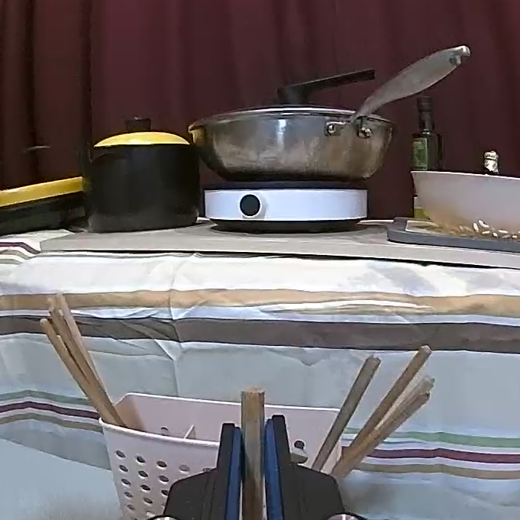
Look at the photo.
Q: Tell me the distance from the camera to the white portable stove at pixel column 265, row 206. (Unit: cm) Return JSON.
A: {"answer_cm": 60.0}
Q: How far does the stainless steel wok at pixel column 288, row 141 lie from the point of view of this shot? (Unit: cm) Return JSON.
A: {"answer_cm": 56.4}
